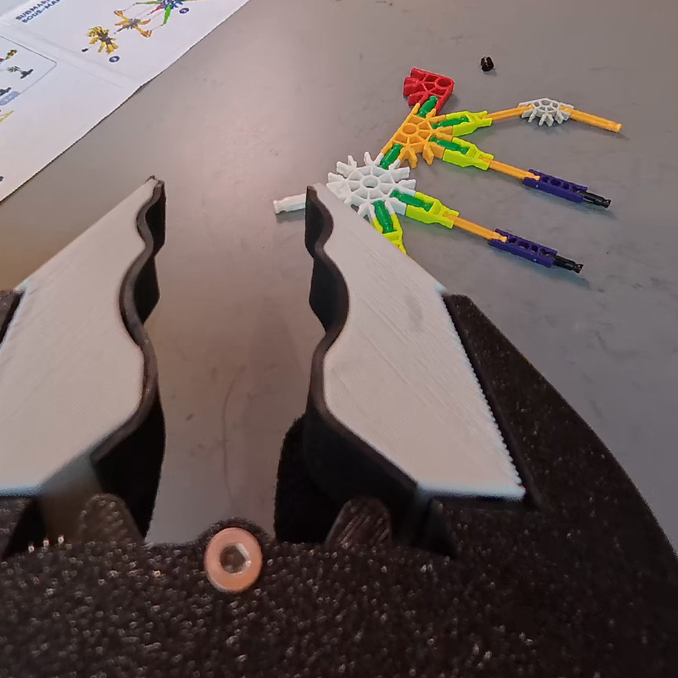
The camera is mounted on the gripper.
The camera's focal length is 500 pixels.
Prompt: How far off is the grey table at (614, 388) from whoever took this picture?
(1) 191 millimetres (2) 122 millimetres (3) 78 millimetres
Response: (1) 191 millimetres

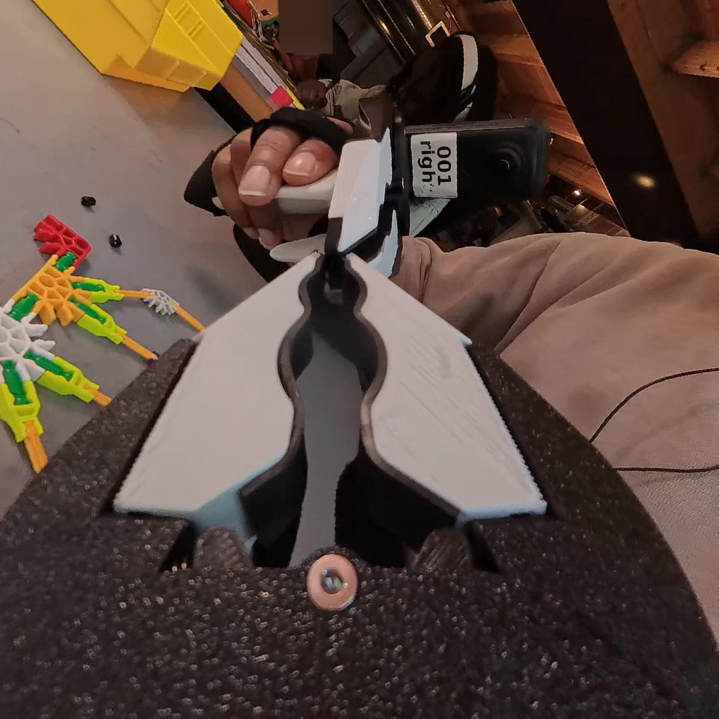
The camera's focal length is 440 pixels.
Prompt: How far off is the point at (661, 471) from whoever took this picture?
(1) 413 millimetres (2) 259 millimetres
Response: (2) 259 millimetres

